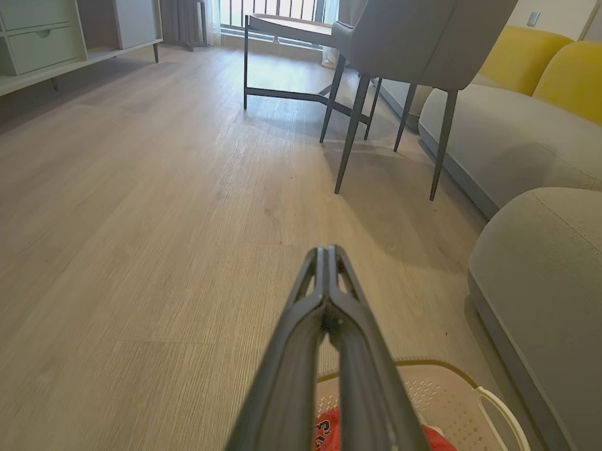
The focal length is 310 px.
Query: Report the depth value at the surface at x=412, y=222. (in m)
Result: Roughly 0.993 meters from the viewpoint.
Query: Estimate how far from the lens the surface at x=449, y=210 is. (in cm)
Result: 107.5 centimeters or so.
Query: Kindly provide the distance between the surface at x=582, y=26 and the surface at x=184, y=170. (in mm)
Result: The distance is about 2298 millimeters.
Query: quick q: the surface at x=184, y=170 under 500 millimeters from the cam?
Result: no
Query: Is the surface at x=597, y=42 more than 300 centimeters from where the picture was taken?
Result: no
